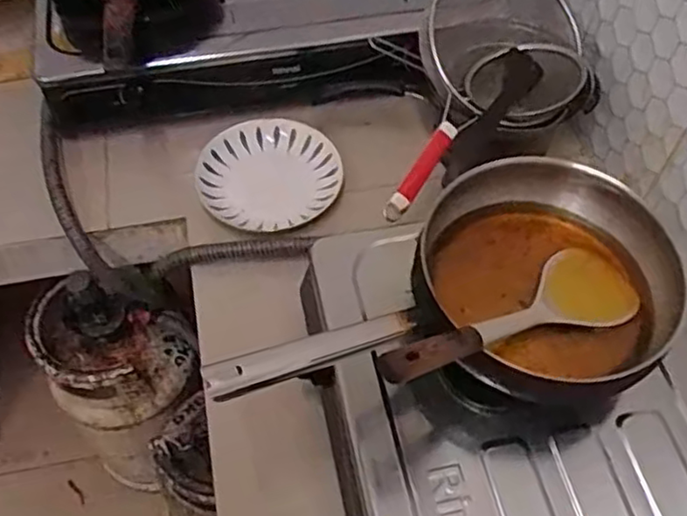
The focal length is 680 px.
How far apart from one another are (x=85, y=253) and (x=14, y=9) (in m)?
0.43

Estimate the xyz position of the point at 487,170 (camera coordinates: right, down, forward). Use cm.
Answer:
(15.5, -9.4, 73.0)

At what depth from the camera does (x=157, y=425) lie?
1.19 metres

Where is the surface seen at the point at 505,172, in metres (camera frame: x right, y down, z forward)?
(0.176, -0.092, 0.737)

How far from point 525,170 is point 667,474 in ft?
1.09

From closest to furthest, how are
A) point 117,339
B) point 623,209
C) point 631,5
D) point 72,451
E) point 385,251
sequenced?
point 623,209
point 385,251
point 631,5
point 117,339
point 72,451

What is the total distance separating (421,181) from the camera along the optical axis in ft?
2.71

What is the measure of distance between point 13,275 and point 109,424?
33.0 centimetres

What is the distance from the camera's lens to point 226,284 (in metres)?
0.94

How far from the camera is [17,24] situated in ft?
3.56

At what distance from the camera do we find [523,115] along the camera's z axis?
2.933 ft

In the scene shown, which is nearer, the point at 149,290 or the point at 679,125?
the point at 679,125

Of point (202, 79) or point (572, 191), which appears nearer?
point (572, 191)

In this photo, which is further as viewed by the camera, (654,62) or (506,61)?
(506,61)

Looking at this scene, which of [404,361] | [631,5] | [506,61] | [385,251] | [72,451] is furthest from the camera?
[72,451]

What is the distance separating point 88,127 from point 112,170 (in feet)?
0.32

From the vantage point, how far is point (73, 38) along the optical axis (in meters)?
1.11

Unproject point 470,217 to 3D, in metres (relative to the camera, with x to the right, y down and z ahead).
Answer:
(0.143, -0.046, 0.763)

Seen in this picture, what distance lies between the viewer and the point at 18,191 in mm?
960

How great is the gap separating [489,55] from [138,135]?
0.55 m

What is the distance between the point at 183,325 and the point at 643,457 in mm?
783

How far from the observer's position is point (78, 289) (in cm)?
111.5

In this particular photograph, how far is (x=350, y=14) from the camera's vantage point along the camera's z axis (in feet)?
3.53
